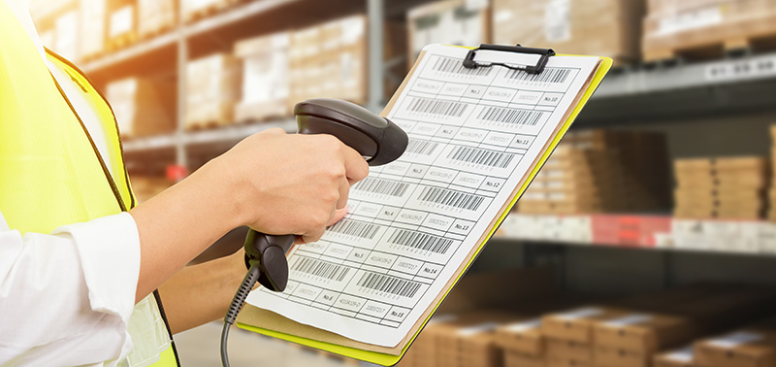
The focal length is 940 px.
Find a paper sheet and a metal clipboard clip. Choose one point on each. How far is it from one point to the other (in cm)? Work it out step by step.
Paper sheet: pixel (428, 193), depth ~ 83.8 cm
Metal clipboard clip: pixel (510, 49), depth ~ 87.5 cm
Difference across the image ~ 15.5 cm
Depth difference = 87.5 - 83.8 = 3.7 cm
Total distance = sqrt(difference across the image**2 + depth difference**2) = sqrt(15.5**2 + 3.7**2) = 15.9 cm
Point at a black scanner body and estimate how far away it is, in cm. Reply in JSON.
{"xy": [349, 133], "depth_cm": 80.3}
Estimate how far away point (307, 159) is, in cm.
76.4
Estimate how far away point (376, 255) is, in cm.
83.2
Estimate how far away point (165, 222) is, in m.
0.71
